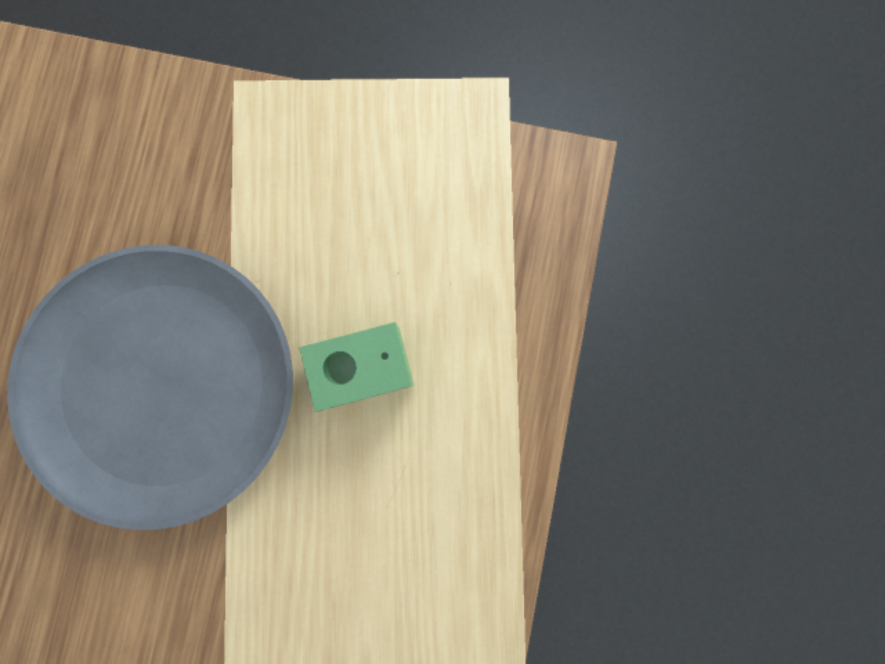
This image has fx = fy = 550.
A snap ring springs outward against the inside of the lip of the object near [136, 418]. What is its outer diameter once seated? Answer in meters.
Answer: 0.209 m
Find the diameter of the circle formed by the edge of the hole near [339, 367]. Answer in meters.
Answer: 0.025 m
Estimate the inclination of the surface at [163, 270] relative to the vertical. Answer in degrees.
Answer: 64°
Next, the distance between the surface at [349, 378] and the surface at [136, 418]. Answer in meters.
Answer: 0.176 m
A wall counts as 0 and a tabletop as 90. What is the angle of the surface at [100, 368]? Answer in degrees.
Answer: 90°
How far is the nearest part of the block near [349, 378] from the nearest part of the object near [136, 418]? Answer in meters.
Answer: 0.012 m
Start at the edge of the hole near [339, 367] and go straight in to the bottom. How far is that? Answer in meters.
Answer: 0.021 m
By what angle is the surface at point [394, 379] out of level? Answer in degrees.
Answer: 0°
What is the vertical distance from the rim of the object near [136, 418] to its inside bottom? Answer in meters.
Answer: 0.017 m
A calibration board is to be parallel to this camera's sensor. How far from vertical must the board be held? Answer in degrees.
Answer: 85°
